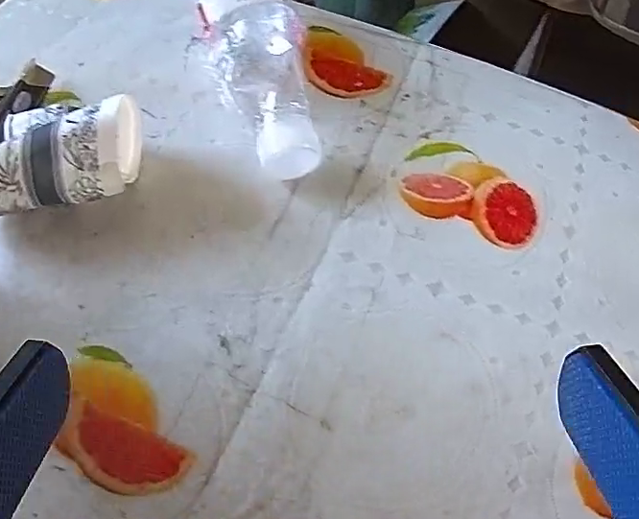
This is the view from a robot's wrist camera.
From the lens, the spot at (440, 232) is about 29.9 centimeters away.
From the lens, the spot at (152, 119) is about 32.5 centimeters away.
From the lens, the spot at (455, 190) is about 31.4 centimeters away.
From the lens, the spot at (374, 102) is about 34.3 centimeters away.
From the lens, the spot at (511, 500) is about 23.1 centimeters away.
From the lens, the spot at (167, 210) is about 29.4 centimeters away.
